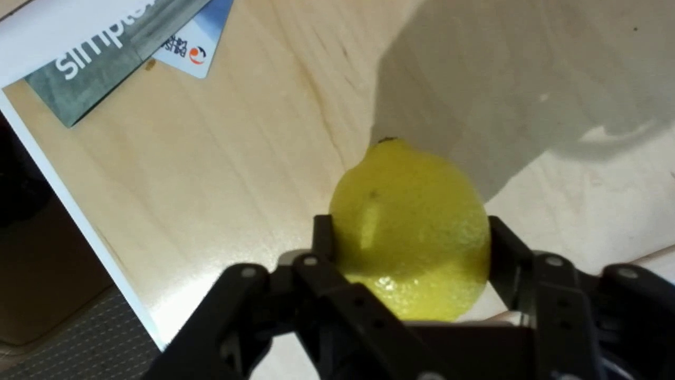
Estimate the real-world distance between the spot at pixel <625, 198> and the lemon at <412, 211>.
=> About 15.0 centimetres
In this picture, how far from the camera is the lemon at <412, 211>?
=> About 13.4 centimetres
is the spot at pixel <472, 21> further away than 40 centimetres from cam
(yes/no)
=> No
